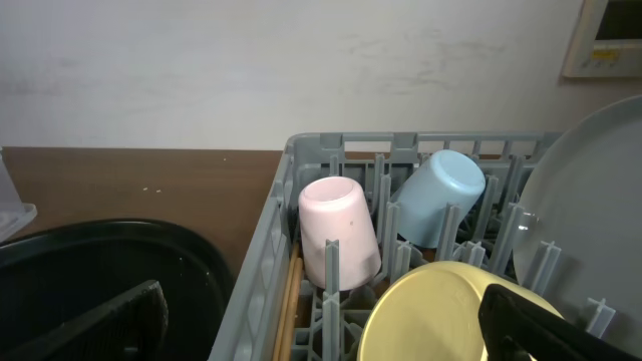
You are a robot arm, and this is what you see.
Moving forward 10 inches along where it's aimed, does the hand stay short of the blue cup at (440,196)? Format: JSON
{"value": false}
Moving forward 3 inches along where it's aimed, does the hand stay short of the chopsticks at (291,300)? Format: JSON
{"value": true}
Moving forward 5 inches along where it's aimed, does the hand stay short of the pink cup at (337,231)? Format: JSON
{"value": true}
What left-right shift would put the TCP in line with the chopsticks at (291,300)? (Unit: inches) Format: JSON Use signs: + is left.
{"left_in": 1.0}
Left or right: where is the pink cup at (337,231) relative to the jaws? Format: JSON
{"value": "right"}
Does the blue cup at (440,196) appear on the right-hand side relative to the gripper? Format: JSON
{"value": true}
